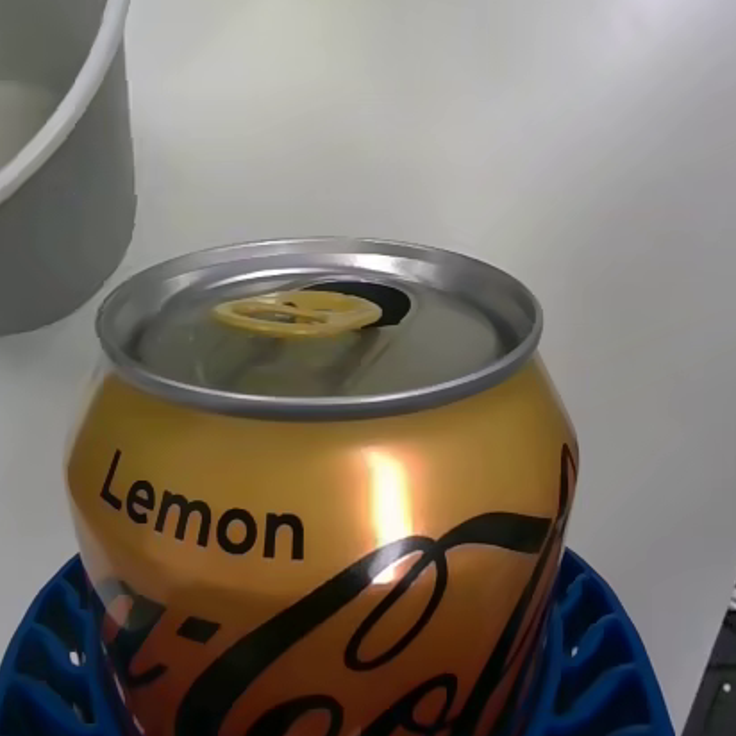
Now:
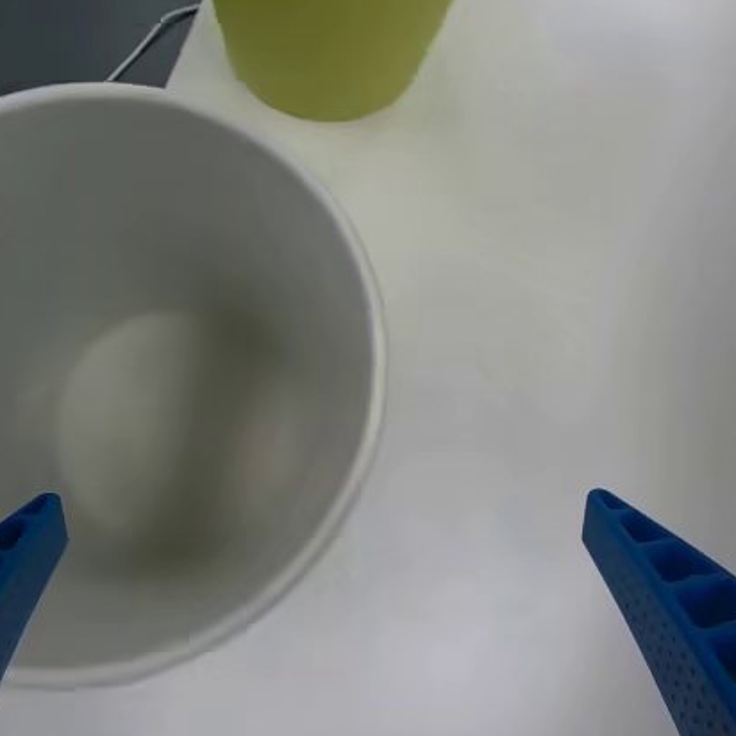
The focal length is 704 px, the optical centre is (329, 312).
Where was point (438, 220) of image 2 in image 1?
[338, 53]
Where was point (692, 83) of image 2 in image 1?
out of view
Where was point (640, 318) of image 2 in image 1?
[529, 203]
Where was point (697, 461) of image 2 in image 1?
[550, 360]
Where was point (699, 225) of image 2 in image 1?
[617, 125]
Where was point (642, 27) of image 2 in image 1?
out of view
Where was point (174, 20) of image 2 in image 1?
out of view
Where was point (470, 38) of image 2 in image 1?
out of view
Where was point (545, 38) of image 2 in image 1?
out of view
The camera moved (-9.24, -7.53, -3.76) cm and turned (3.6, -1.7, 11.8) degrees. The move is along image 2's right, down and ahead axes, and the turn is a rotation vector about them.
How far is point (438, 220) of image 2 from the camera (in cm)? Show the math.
In image 1: (338, 53)
Lens distortion: small
With the camera's turn undone = (338, 53) rotated by (-3.6, 1.7, -11.8) degrees = (311, 103)
Parallax in x = 311 - 438 = -127 px
Pixels from centre = 311 - 329 = -18 px
Depth = (focal length * move right - pixels from centre * move ahead) / parallax = (704 * (-9.24) - (-18) * (-3.76)) / (-127) = (-6504.96 - 67.68) / (-127) = -6572.64 / (-127) = 51.8 cm
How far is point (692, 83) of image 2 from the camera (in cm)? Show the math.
In image 1: out of view, so can't triangulate
Depth: about 56.8 cm
